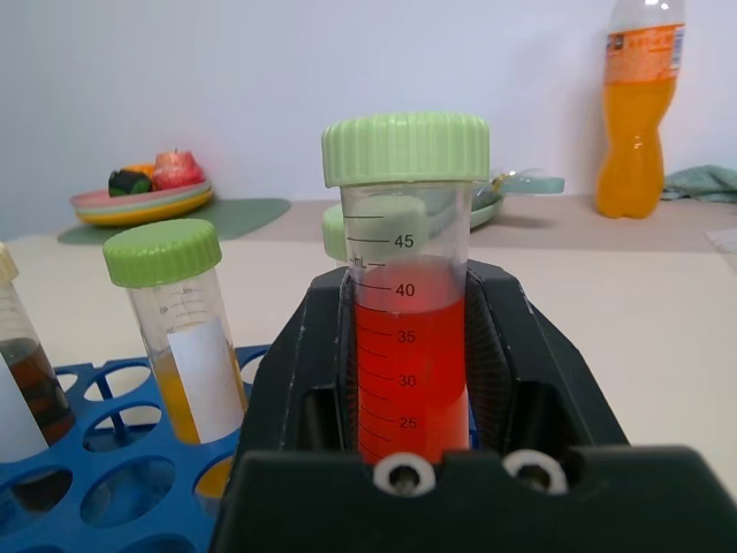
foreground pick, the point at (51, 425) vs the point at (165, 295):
point at (165, 295)
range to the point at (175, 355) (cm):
14.1
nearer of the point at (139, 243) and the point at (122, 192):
point at (139, 243)
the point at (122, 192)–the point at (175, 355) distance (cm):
60.8
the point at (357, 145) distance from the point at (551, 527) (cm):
6.1
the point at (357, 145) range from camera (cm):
7.8
